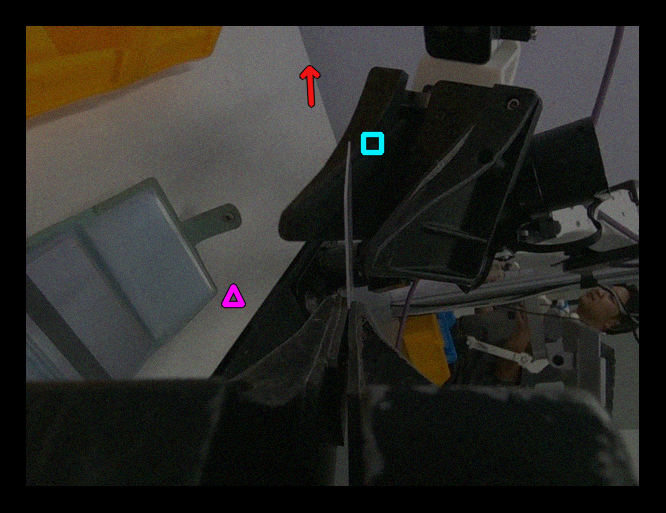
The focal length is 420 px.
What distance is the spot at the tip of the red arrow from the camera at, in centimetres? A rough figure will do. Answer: 72 centimetres.
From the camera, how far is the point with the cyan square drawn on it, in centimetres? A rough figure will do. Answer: 22 centimetres.
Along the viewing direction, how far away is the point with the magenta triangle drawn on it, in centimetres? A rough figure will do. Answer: 40 centimetres.
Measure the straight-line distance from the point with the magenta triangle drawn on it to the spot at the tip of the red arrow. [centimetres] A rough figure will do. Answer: 48 centimetres.
